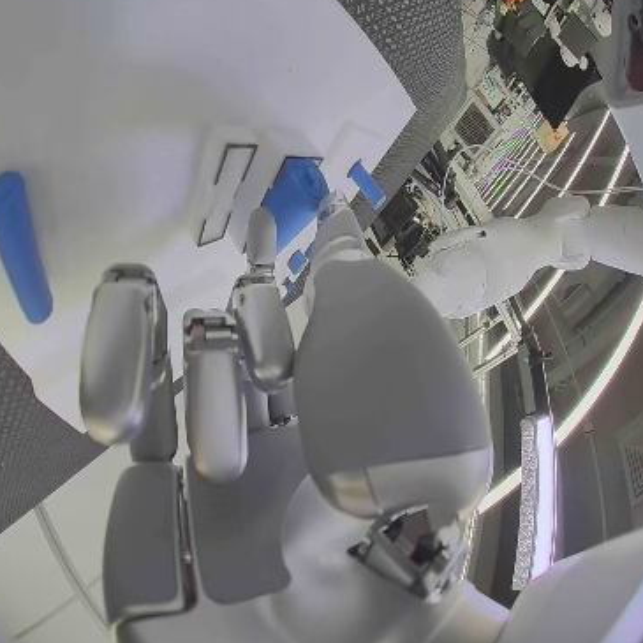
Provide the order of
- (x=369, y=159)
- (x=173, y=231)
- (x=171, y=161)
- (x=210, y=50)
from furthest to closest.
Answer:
(x=369, y=159) > (x=173, y=231) > (x=171, y=161) > (x=210, y=50)

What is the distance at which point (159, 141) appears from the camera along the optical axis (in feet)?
0.217

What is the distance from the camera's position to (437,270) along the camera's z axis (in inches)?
12.54

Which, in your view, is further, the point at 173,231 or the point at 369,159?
the point at 369,159

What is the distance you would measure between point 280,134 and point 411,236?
196.5 cm

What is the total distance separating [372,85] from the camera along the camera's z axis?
0.145 metres

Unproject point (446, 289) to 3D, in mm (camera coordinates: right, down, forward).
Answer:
(183, -33, 319)

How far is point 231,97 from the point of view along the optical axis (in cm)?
7.7

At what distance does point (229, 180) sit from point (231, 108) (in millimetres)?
31

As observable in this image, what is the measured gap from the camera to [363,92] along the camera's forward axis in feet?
0.477

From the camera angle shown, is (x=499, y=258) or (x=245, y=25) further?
(x=499, y=258)

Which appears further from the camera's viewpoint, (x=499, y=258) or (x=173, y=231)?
(x=499, y=258)

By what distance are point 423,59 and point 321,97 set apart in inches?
6.10

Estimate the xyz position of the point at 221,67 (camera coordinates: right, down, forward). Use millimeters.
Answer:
(-37, -76, 63)

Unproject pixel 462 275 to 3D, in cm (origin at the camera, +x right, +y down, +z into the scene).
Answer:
(20.9, -4.9, 31.4)

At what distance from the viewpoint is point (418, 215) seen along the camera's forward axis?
178.4cm

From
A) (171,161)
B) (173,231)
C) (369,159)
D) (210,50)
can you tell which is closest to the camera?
(210,50)

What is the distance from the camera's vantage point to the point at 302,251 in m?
0.314

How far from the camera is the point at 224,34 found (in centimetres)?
5.3

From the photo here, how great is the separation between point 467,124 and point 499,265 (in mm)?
2687

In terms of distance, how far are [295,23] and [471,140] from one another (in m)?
2.986

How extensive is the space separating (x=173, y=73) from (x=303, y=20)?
6.1cm

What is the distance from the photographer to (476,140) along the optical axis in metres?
2.000
